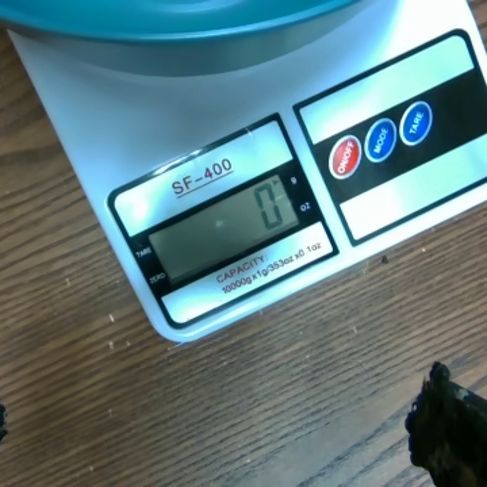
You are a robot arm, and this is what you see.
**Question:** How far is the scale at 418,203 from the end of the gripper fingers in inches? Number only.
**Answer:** 4.5

